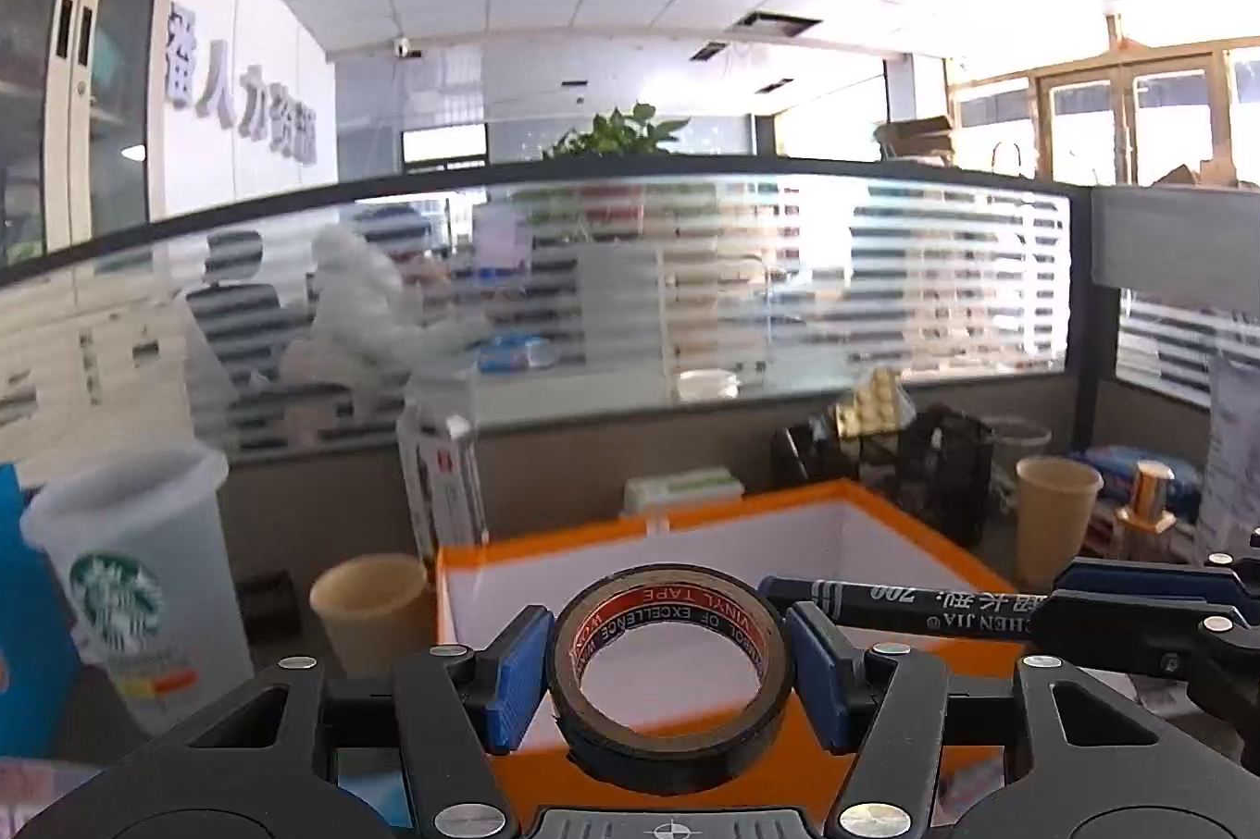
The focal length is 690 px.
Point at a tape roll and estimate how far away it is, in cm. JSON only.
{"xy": [618, 754], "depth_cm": 11.6}
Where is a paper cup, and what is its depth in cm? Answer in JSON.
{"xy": [1055, 491], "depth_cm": 48.6}
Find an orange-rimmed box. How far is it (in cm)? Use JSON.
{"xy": [753, 533], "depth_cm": 46.9}
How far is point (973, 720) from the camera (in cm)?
9.1
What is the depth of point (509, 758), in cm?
23.7
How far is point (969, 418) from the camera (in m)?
0.62
